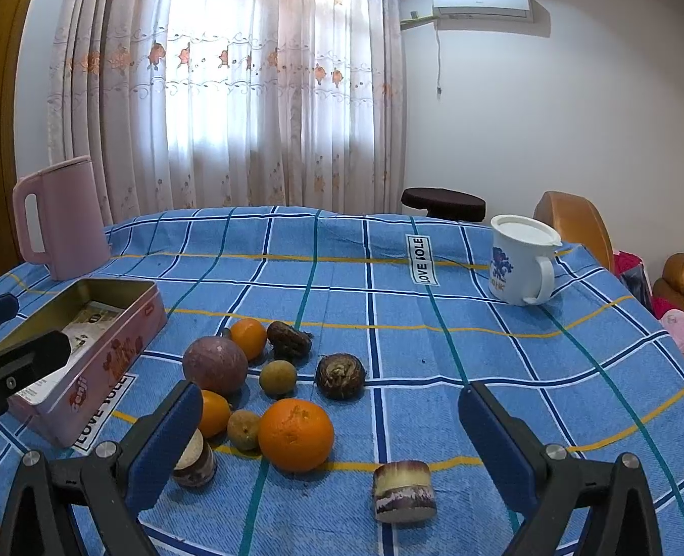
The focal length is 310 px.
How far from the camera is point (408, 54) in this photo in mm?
2079

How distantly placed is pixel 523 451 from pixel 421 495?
0.295 feet

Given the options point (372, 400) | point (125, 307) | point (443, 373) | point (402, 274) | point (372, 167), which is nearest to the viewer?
point (372, 400)

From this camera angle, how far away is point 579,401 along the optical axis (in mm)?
199

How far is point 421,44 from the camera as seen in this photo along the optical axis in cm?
199.4

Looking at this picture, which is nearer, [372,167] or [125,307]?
[125,307]

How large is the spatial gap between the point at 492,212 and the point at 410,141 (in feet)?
2.924

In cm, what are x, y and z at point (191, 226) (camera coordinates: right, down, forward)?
(-26.4, -9.5, 49.9)

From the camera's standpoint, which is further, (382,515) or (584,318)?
(584,318)

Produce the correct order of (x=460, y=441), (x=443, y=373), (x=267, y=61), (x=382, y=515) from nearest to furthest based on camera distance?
1. (x=382, y=515)
2. (x=460, y=441)
3. (x=443, y=373)
4. (x=267, y=61)

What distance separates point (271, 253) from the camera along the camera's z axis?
46.1cm

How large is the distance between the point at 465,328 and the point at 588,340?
15.1cm

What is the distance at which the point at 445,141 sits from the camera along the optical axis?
7.411 ft

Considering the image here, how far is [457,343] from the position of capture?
0.285 metres

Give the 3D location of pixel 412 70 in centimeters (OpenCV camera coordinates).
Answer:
(60.4, -174.4, 212.9)

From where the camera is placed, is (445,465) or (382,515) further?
(445,465)

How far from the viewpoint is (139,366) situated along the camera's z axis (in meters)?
0.238

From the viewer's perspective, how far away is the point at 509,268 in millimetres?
346

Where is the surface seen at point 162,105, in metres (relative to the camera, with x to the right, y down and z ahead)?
(-0.678, -0.678, 0.917)

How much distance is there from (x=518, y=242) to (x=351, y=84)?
1949 millimetres

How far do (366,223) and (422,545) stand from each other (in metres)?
0.418

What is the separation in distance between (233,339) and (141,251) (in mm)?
381

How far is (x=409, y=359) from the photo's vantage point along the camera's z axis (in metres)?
0.263
